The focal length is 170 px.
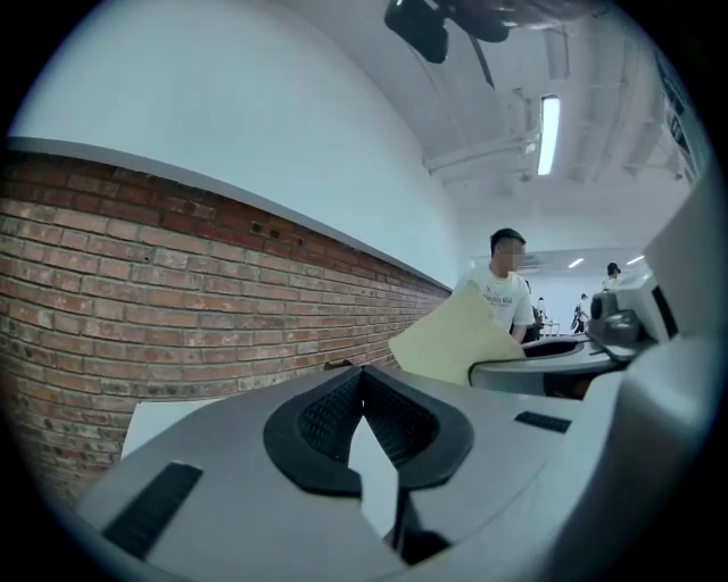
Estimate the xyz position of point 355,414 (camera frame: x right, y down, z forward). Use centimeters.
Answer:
(-0.5, 7.9, 9.2)

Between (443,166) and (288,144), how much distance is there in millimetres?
1944

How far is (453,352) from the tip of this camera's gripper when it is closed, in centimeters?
9.1

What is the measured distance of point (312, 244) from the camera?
0.743m

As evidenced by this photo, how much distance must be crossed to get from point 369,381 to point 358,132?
1.200 m

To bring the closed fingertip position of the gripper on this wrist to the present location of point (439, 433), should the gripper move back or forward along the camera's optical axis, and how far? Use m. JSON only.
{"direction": "back", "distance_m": 0.067}

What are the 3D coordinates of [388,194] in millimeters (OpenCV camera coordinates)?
(164, -596, 1015)

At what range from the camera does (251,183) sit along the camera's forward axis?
413 millimetres

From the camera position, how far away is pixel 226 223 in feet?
1.544

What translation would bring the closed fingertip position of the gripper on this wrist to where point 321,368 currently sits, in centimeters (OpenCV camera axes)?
(-20.6, 33.6, 65.2)

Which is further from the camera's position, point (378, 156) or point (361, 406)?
point (378, 156)

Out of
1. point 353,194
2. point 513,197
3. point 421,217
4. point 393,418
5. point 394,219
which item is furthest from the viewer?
point 513,197

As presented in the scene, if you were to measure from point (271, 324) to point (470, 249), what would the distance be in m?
3.552

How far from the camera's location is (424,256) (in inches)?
57.20

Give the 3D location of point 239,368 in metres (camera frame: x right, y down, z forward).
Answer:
(-0.431, 0.285, 0.490)

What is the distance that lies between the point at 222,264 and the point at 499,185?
374.5 centimetres

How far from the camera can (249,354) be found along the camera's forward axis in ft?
1.722

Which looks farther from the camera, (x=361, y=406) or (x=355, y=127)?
(x=355, y=127)

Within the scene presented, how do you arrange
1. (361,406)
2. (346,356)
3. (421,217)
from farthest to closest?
(421,217) > (346,356) > (361,406)

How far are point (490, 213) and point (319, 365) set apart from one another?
375.1 centimetres

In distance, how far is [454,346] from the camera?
150 millimetres

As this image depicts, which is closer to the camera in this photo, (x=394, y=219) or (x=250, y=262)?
(x=250, y=262)

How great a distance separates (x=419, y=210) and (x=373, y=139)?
2.378ft

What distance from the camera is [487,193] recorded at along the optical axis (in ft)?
8.236

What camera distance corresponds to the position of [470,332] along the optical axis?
144 millimetres

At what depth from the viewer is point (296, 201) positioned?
536 millimetres

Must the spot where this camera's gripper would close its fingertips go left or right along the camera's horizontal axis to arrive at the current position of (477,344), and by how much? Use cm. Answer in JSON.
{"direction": "right", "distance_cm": 10.0}
